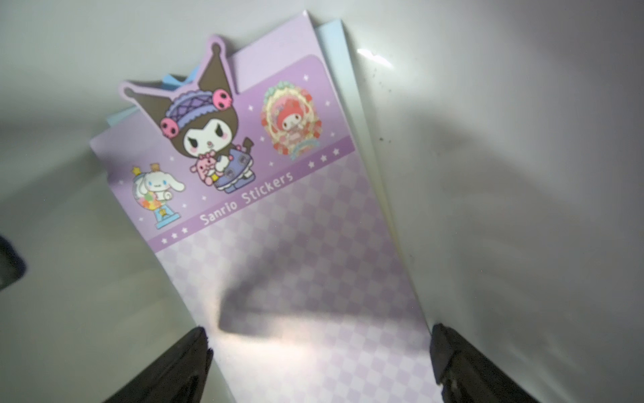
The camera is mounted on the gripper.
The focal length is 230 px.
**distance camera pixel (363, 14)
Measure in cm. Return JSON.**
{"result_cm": 8.2}

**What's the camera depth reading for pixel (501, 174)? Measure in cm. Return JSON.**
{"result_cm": 8.6}

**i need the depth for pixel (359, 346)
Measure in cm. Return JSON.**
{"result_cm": 10.4}

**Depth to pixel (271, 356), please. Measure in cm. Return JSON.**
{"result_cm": 10.7}

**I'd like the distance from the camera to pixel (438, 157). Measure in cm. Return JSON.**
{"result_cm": 8.9}

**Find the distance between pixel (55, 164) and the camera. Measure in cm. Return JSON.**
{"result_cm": 8.3}

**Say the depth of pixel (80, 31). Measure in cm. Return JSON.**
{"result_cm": 7.3}

